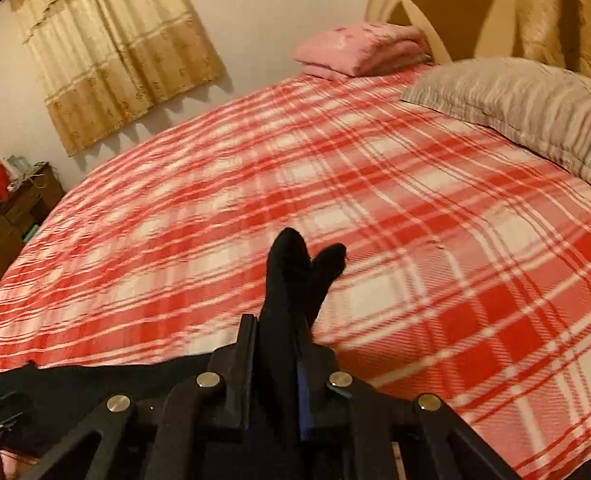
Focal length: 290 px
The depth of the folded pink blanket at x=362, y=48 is 89.2 cm.
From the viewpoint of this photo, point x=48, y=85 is 158.1 cm away.
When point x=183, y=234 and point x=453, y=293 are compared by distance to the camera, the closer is point x=453, y=293.
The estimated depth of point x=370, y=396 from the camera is 7.2 cm.
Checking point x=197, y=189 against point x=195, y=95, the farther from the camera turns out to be point x=195, y=95.
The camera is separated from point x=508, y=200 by 27.5 cm.
